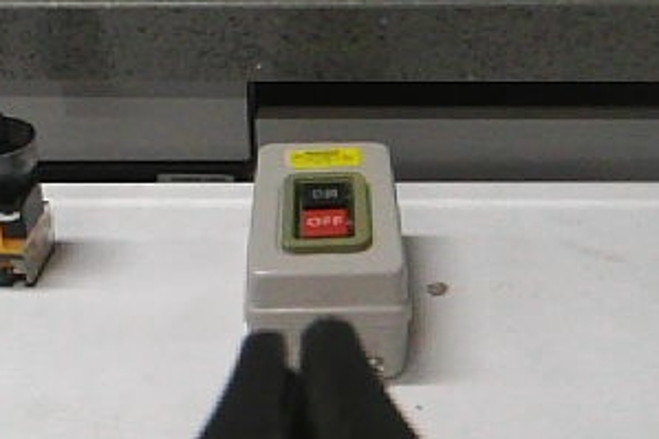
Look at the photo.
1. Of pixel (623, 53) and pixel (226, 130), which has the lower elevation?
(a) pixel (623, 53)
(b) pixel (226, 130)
(b) pixel (226, 130)
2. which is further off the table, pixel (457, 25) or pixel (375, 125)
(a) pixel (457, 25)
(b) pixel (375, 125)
(a) pixel (457, 25)
